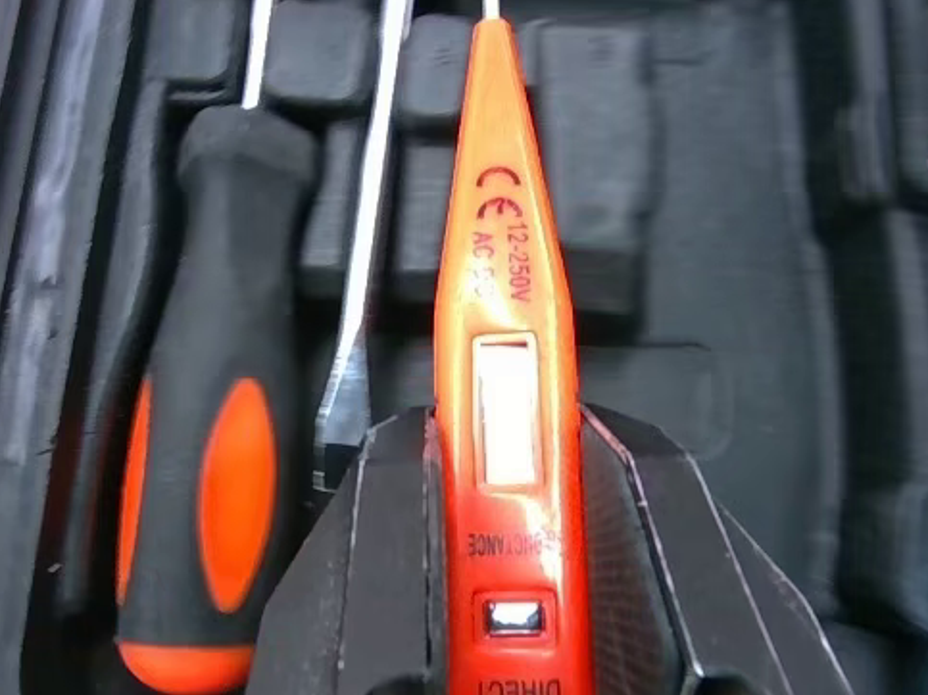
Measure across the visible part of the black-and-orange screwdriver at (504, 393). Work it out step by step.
Real span ≈ 1.7 cm
Edges: (437, 395), (577, 391)
Apparent span = √((577 − 437)² + (395 − 391)²) = 140 px
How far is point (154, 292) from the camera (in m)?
0.12
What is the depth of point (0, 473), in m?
0.11
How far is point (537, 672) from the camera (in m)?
0.08
